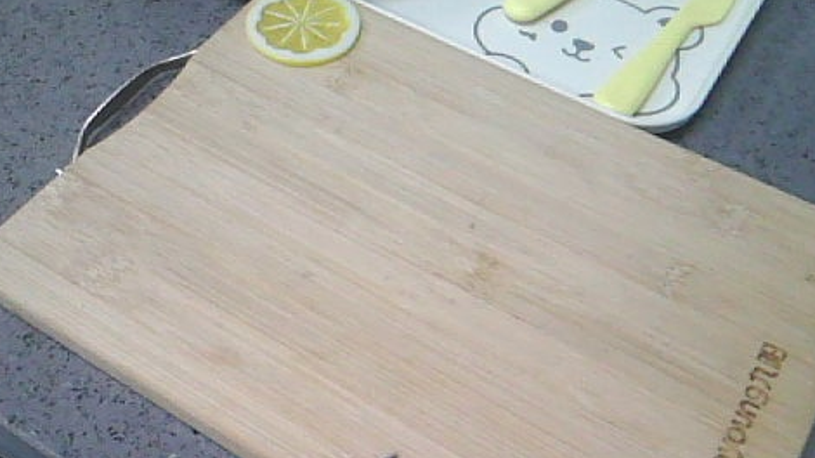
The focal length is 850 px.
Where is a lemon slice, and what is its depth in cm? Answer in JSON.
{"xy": [300, 23], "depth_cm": 44.1}
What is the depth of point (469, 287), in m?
0.363
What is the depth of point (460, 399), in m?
0.335
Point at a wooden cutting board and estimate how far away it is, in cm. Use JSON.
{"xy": [358, 259], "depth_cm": 37.0}
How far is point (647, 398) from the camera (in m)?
0.337
